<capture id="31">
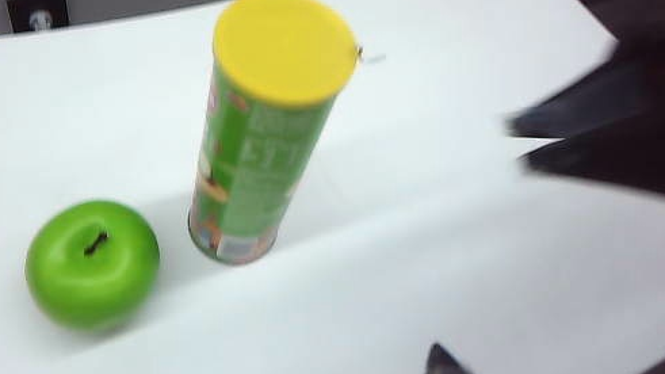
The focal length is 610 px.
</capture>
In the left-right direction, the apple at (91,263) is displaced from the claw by 9.1 centimetres left.
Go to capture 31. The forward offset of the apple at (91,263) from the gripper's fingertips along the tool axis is 21.2 centimetres.
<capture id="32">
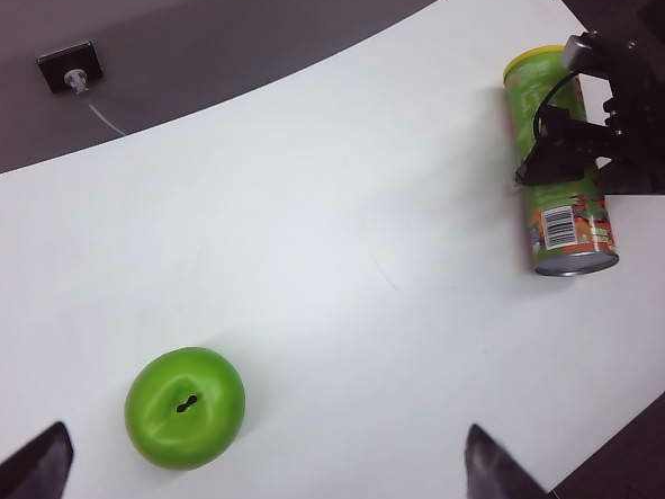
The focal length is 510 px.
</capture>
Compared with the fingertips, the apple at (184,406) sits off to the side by 7.7 centimetres left.
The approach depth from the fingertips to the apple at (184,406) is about 17.4 centimetres.
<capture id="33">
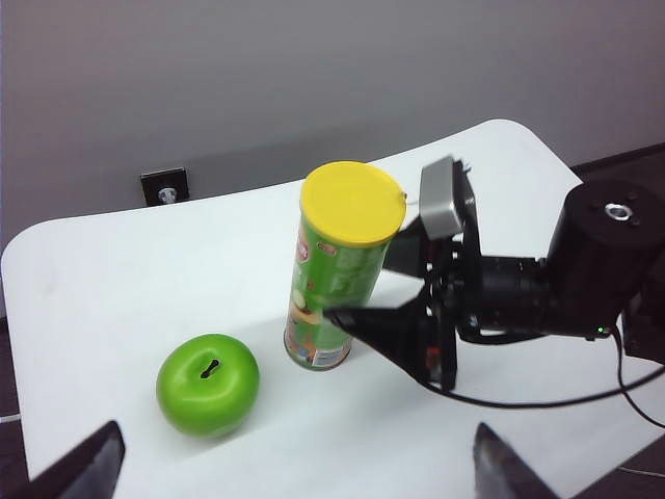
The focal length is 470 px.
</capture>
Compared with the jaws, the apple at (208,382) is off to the left.
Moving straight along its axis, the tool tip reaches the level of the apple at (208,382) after 20.6 centimetres.
